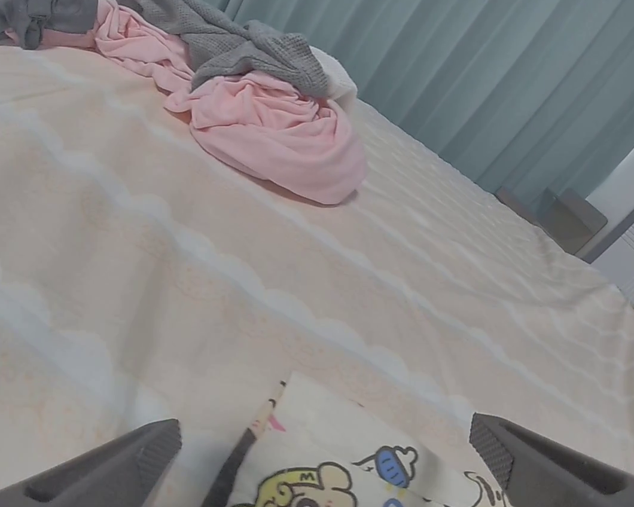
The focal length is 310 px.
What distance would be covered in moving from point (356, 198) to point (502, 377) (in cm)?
19.9

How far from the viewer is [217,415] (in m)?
0.091

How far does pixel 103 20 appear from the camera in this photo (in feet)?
0.763

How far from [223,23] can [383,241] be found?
25.4cm

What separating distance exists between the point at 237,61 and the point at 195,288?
0.610ft

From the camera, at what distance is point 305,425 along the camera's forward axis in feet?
0.317

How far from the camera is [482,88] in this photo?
102.9cm

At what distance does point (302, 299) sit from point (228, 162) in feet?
0.387

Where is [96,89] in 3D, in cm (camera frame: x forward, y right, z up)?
(19.8, -17.3, 13.1)

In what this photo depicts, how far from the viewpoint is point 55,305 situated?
3.41 inches

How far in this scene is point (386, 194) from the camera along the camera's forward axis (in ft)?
1.151

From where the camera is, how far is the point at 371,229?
0.848 feet

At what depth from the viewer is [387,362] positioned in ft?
0.496

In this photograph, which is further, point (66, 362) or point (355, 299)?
point (355, 299)

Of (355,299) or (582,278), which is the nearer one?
(355,299)

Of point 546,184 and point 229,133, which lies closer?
point 229,133

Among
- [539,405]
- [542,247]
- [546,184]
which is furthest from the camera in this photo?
[546,184]

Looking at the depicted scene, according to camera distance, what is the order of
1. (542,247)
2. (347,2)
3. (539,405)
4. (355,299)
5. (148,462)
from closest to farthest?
1. (148,462)
2. (355,299)
3. (539,405)
4. (542,247)
5. (347,2)

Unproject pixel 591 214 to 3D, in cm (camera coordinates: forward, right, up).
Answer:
(103.9, 116.3, 18.0)

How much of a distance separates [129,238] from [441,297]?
8.53 inches

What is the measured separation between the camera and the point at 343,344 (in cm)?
14.5

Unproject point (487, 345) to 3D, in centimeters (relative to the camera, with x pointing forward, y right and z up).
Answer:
(21.9, 13.5, -7.2)

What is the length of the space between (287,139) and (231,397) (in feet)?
0.558
